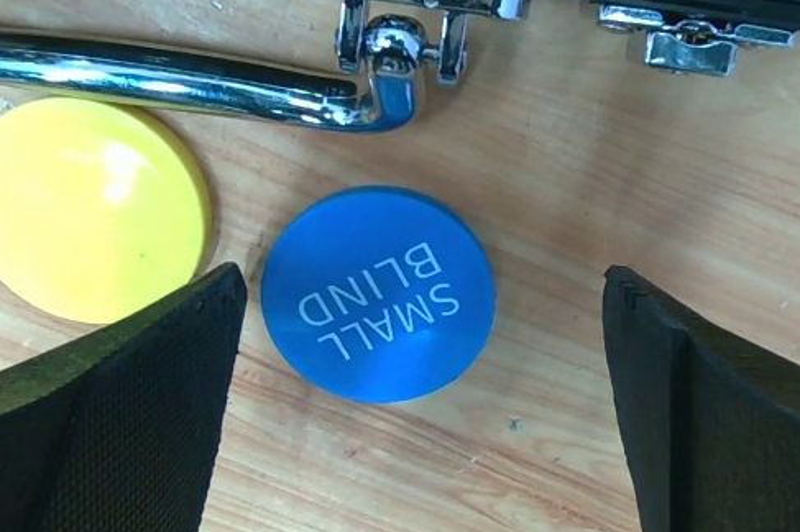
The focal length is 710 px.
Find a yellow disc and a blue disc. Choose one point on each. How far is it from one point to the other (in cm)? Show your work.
Yellow disc: pixel (84, 192), depth ≈ 14.4 cm
Blue disc: pixel (375, 275), depth ≈ 14.9 cm
Difference in the image plane ≈ 6.2 cm
Depth difference = 14.9 − 14.4 = 0.5 cm
Straight-line distance = √(difference in the image plane² + depth difference²) = √(6.2² + 0.5²) = 6.2 cm
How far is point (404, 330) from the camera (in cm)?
15.2
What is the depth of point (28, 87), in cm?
13.5
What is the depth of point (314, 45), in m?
0.140
